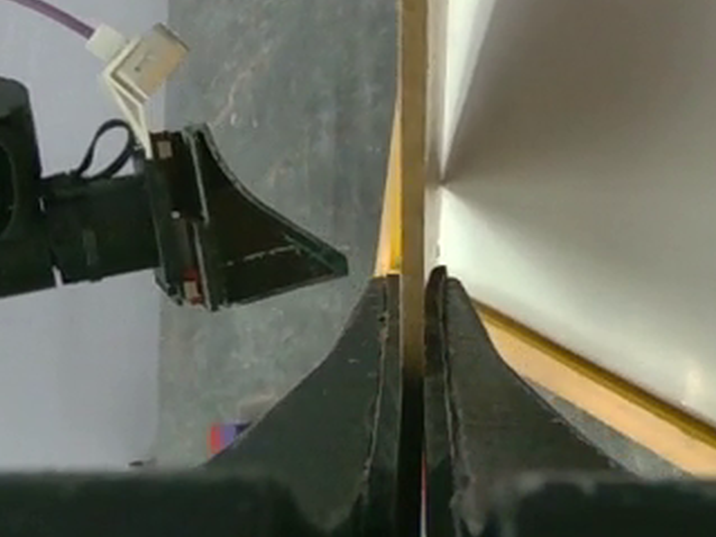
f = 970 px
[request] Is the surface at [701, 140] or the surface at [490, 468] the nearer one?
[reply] the surface at [490, 468]
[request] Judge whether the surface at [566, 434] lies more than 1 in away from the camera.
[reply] yes
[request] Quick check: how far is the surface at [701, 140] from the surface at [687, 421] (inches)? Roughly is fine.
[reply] about 5 in
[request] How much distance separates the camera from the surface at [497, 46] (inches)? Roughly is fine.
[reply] about 20 in
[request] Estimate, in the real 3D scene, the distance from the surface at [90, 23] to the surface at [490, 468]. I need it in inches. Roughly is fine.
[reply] about 40 in
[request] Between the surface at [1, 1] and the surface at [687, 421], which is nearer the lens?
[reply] the surface at [687, 421]
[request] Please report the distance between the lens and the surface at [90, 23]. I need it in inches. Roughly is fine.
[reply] about 40 in
